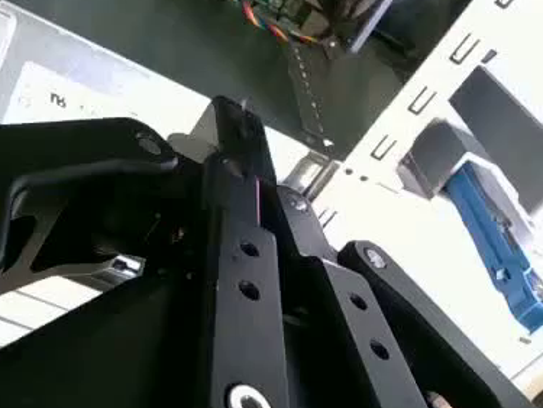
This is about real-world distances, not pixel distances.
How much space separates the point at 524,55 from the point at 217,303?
360 mm

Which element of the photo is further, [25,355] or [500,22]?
[500,22]

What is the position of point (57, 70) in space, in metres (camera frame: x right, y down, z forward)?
(-0.079, -0.049, 0.202)

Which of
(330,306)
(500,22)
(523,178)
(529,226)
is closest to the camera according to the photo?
(330,306)

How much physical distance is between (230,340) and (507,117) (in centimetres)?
29.8

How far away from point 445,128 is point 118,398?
369mm

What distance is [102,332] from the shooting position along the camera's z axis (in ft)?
0.24

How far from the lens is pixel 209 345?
2.74 inches

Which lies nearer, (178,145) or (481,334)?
(178,145)

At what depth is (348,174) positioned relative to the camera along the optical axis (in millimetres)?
222

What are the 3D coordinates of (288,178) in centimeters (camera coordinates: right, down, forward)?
(0.7, -1.1, 23.8)

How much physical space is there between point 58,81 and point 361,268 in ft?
0.47

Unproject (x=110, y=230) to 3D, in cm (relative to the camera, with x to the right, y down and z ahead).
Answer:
(-3.1, 0.5, 10.7)

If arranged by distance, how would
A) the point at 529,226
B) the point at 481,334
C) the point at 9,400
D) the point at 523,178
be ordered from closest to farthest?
the point at 9,400 < the point at 523,178 < the point at 529,226 < the point at 481,334

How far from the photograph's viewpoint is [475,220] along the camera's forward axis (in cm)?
35.9

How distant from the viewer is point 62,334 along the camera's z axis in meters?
0.07

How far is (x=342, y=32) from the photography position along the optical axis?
8.58 inches

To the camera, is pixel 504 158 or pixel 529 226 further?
pixel 529 226

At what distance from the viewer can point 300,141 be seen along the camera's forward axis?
23.0cm

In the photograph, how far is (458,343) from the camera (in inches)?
4.11

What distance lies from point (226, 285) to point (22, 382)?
0.03 metres

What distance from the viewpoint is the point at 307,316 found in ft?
0.32

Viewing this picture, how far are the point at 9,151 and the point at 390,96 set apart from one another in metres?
0.15
